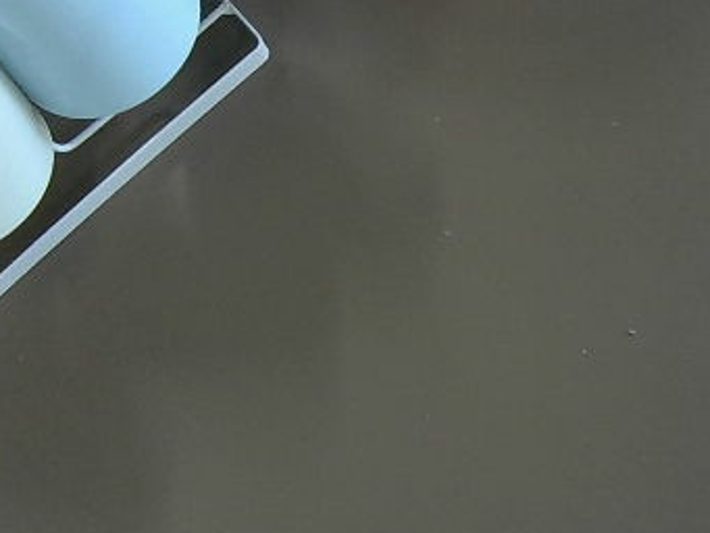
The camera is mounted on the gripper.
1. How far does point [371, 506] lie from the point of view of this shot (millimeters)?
The camera is 411 mm from point [371, 506].
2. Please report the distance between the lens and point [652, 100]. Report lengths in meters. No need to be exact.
Roughly 0.42 m.
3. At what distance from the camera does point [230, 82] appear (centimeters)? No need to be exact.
Roughly 45 cm from the viewpoint.
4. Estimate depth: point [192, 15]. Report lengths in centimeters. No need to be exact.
36 cm or so.
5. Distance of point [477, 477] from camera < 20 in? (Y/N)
Y
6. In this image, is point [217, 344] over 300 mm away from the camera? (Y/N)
Y
